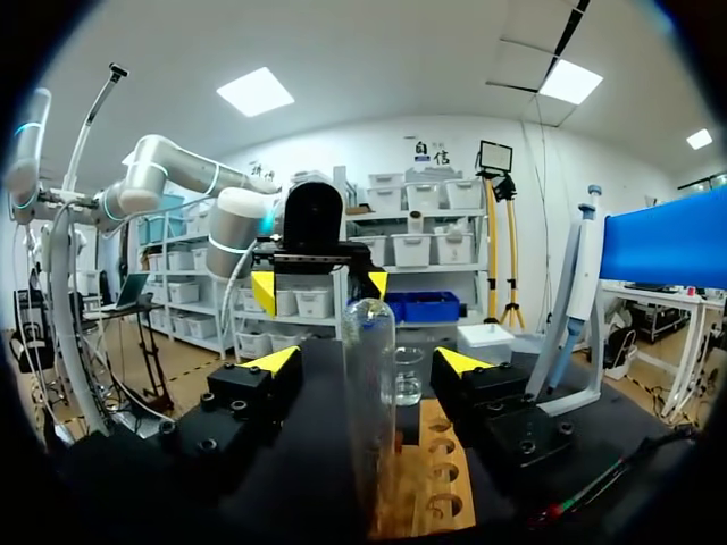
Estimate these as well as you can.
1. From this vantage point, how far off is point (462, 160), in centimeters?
~219.2 centimeters.
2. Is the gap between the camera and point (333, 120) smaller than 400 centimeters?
Yes.
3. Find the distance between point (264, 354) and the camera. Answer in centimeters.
~201.1 centimeters.
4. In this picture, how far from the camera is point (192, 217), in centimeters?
~224.7 centimeters.
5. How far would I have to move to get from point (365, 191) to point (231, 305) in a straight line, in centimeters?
~181.0 centimeters.
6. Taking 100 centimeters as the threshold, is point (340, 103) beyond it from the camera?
Yes.
